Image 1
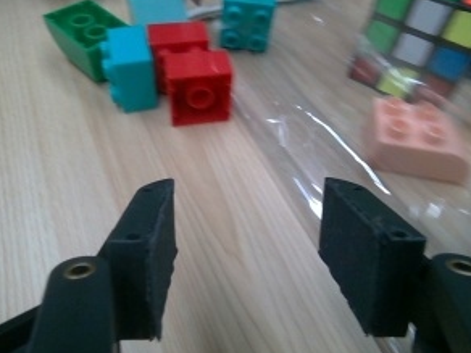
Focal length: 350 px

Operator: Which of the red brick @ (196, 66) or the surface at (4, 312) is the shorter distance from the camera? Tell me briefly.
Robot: The surface at (4, 312), by the look of it.
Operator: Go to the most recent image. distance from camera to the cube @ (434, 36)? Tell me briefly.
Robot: About 177 millimeters.
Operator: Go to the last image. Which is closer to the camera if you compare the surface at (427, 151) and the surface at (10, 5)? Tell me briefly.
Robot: The surface at (427, 151), I think.
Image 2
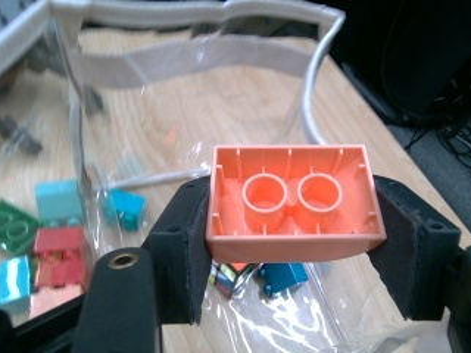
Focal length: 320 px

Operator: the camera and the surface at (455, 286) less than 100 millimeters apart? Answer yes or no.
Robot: Yes.
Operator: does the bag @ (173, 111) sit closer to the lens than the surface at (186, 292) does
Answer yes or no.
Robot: No.
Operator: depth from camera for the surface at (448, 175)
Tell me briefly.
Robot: 1486 millimeters or so.
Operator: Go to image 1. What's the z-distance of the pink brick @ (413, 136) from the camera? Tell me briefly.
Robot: It's 166 millimeters away.
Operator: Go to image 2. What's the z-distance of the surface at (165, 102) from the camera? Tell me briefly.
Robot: 431 millimeters from the camera.
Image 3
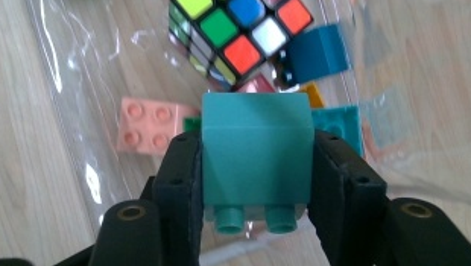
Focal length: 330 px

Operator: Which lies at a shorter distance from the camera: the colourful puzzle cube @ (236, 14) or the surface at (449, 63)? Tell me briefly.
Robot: The colourful puzzle cube @ (236, 14) is nearer the lens.
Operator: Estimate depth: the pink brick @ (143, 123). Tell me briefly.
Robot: 194 millimeters from the camera.
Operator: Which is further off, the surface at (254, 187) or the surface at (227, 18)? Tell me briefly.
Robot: The surface at (227, 18), it's more distant.
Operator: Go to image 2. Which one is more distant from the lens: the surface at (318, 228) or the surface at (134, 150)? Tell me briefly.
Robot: The surface at (134, 150), it's more distant.
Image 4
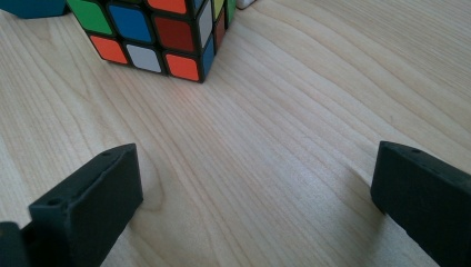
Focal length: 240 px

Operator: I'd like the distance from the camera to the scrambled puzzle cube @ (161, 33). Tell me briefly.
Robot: 99 millimeters.
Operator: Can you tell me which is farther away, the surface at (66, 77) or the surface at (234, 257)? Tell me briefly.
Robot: Probably the surface at (66, 77).
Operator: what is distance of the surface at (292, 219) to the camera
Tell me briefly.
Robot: Roughly 92 millimeters.
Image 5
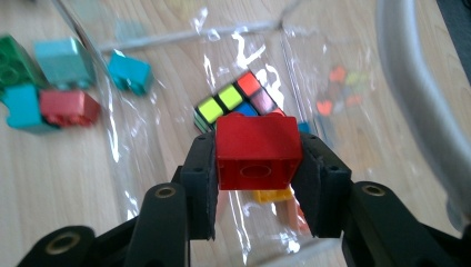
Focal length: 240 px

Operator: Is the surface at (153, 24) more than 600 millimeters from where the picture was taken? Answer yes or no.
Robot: No.
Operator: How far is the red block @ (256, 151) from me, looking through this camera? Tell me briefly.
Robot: About 87 millimeters from the camera.
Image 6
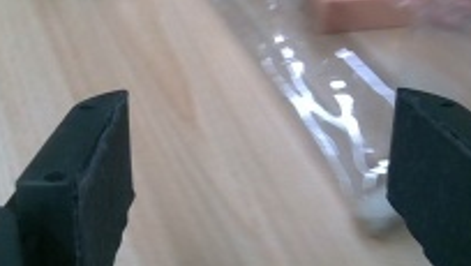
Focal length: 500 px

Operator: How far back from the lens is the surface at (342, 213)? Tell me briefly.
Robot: The depth is 178 millimeters.
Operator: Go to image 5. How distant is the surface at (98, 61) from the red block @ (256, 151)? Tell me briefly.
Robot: Somewhere around 209 millimeters.
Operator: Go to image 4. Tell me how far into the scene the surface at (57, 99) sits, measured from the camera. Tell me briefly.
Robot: Estimated at 118 millimeters.
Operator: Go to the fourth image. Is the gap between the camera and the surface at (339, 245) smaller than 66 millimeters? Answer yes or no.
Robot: No.
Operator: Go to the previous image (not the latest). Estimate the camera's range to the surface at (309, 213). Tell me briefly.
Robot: It's about 81 millimeters away.
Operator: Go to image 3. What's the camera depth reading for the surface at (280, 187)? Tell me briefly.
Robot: Somewhere near 91 millimeters.
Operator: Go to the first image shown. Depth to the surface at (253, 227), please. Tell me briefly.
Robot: Somewhere near 153 millimeters.
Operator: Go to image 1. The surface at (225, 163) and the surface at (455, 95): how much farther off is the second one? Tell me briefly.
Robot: The surface at (455, 95) sits 42 millimeters further back.
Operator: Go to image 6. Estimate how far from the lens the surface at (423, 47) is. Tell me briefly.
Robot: The camera is 221 millimeters from the surface at (423, 47).
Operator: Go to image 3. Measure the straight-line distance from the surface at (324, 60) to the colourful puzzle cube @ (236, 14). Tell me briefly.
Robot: Best guess: 70 millimeters.
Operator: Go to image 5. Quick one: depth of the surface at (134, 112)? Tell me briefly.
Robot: Looks like 228 millimeters.
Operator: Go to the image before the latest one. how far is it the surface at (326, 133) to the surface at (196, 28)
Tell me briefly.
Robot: ~180 millimeters
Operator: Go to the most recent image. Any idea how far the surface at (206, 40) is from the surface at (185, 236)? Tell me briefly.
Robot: The distance is about 92 millimeters.
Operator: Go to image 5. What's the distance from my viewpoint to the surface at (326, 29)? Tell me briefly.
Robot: Roughly 288 millimeters.
